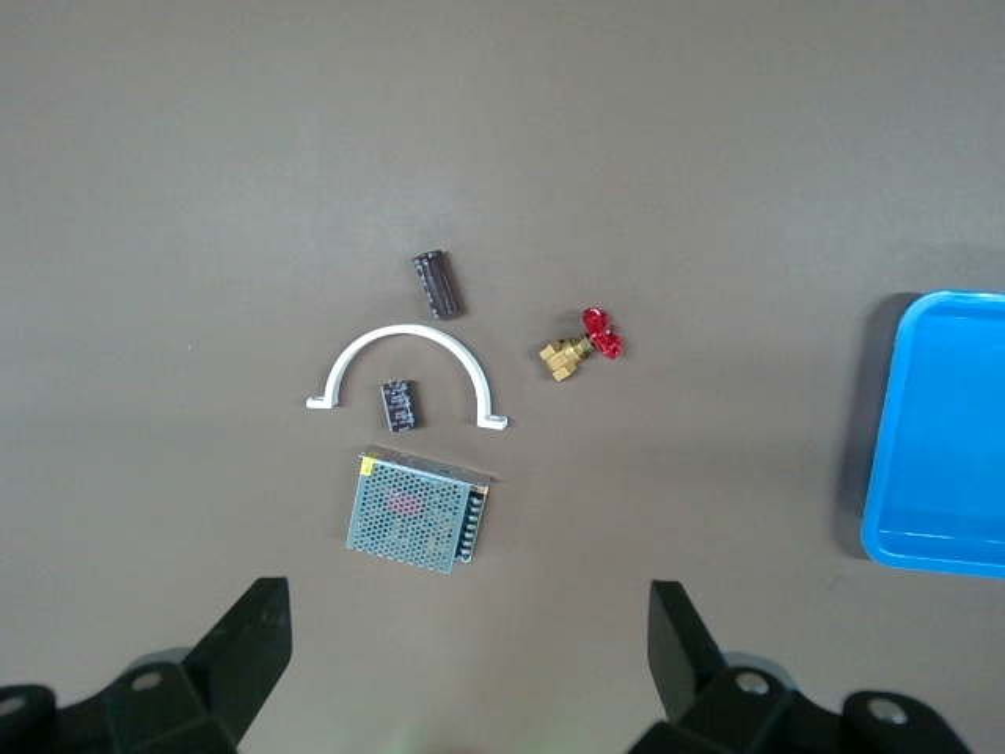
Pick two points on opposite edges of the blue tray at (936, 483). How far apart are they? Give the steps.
Real span: about 26.2 cm
Edges: (933, 292), (933, 570)
Apparent span = 570 - 292 = 278 px
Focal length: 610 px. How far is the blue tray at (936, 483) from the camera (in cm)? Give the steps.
Depth = focal length * real span / apparent span = 610 * 26.2 / 278 = 57.5 cm
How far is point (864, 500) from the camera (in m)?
0.599
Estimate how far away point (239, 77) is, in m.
0.579
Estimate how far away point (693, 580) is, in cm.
62.6
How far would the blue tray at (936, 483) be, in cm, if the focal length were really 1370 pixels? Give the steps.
Depth = focal length * real span / apparent span = 1370 * 26.2 / 278 = 129.1 cm
